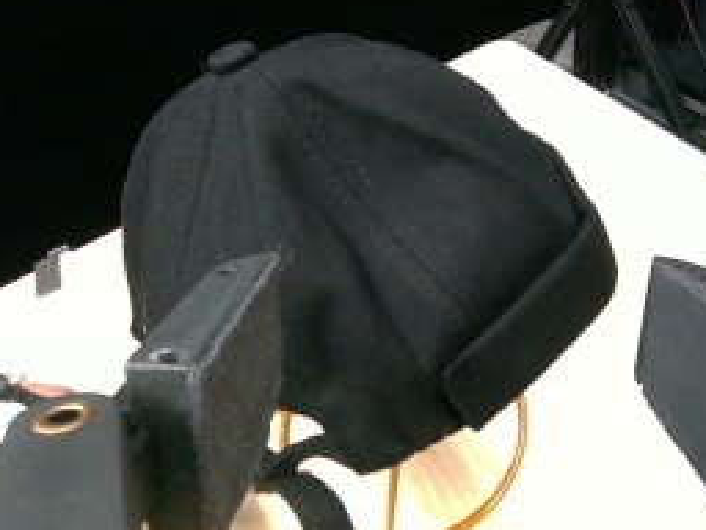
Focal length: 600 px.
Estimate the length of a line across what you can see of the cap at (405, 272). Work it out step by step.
Actual span ≈ 15.9 cm
Endpoints: (157, 116), (549, 363)
Apparent span = sqrt((549 - 157)^2 + (363 - 116)^2) = 463 px
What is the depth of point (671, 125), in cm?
142.1
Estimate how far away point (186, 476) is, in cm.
6.9
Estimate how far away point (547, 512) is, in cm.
33.3
